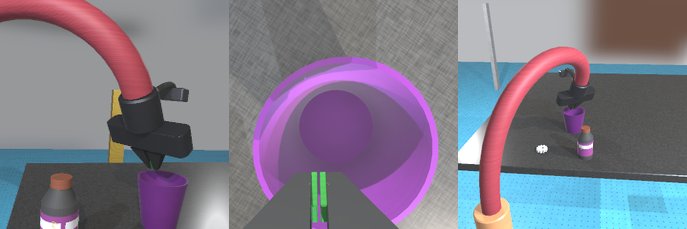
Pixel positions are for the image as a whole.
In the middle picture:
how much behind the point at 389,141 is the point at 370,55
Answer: Something like 3.1 cm.
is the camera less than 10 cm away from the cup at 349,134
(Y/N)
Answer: N
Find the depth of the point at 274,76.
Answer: Approximately 21.6 cm.
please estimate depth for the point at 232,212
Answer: Around 22.4 cm.
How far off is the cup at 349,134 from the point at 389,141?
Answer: About 4.1 cm.
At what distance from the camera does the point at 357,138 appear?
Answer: Depth: 22.2 cm.
